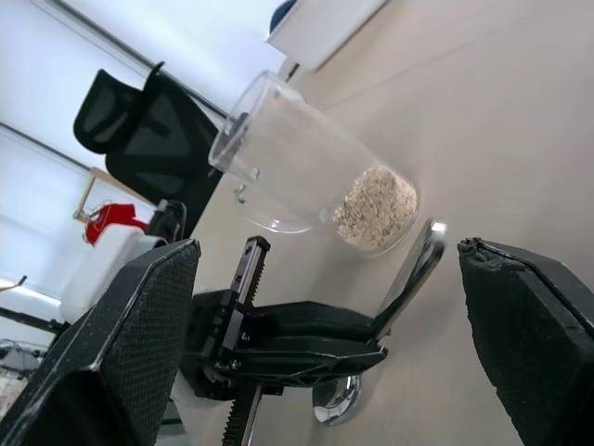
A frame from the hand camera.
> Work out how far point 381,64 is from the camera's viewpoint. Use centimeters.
Around 36.2cm
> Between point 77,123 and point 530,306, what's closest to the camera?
Point 530,306
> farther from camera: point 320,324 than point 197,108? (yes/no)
No
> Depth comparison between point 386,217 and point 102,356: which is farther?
Point 386,217
